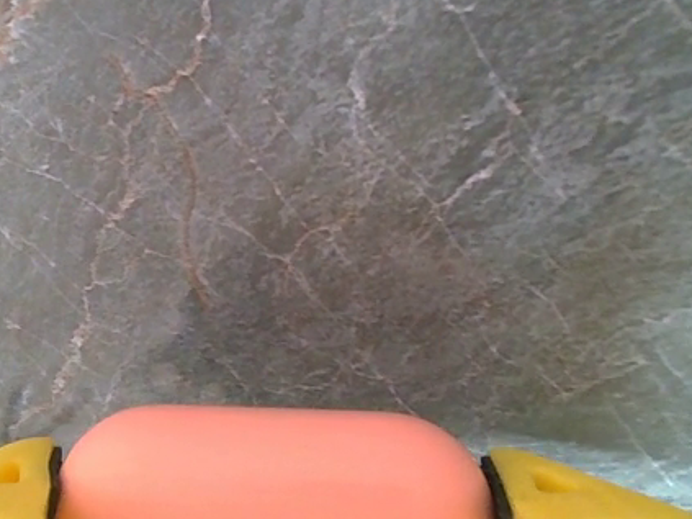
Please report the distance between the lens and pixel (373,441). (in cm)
The camera is 8.0 cm from pixel (373,441).
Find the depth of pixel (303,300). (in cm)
Somewhere near 10.7 cm.
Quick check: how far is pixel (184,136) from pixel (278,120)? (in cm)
It comes to 1.7 cm.
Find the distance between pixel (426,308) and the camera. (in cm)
9.9 cm from the camera.
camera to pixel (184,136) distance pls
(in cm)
Its depth is about 10.0 cm.
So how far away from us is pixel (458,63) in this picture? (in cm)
About 8.1 cm from the camera.
